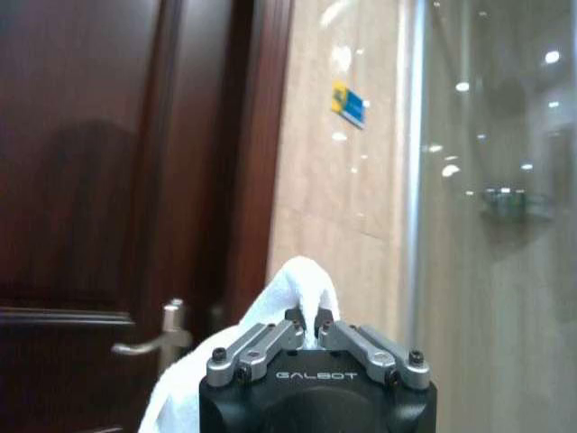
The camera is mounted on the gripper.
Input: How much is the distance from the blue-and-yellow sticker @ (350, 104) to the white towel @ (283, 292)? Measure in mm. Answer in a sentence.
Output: It comes to 662mm.
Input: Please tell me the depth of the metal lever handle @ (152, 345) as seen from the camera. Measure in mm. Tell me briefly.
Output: 509mm or so.
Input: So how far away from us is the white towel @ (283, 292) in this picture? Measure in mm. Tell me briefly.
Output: About 202mm from the camera.
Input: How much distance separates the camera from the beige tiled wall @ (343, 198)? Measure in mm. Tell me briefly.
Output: 748mm from the camera.
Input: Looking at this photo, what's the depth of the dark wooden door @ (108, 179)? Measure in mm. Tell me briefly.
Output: About 497mm from the camera.
